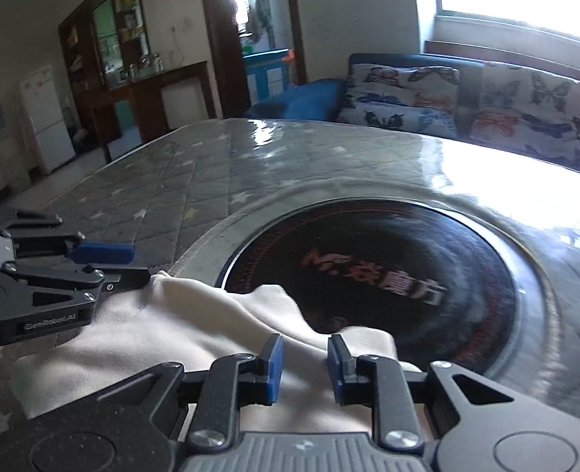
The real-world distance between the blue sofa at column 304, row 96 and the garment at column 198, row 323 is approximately 150.0 centimeters.
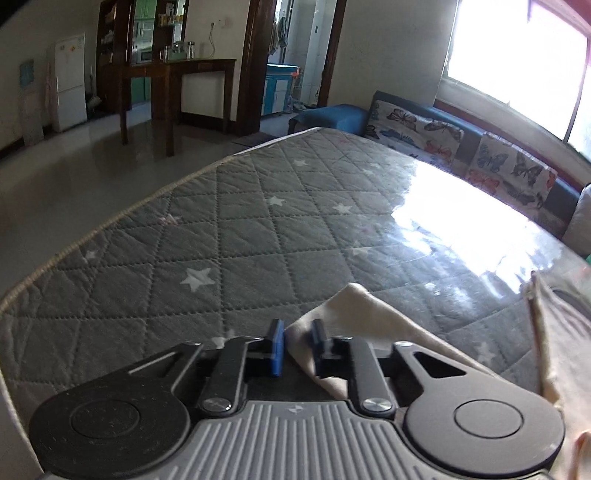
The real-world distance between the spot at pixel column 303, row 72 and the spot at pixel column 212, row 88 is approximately 172.6 centimeters.
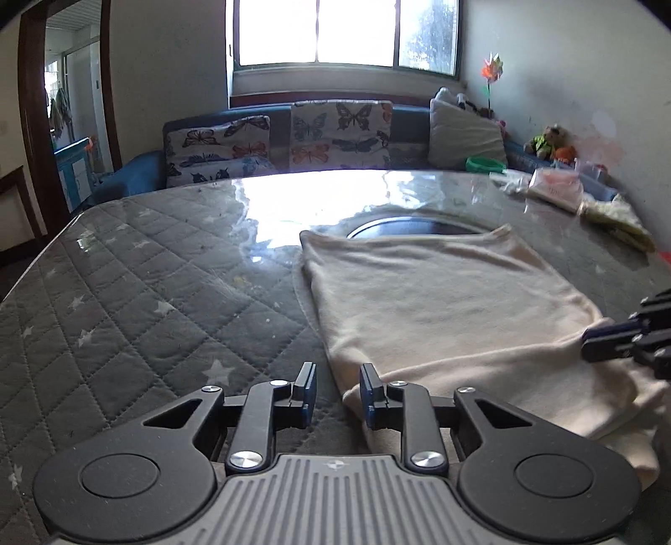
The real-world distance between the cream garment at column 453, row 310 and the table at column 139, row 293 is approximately 30.4 centimeters.
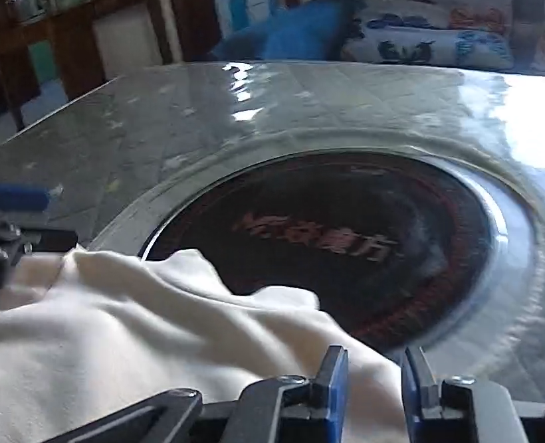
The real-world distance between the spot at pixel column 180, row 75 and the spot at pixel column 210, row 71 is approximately 5.4 centimeters.
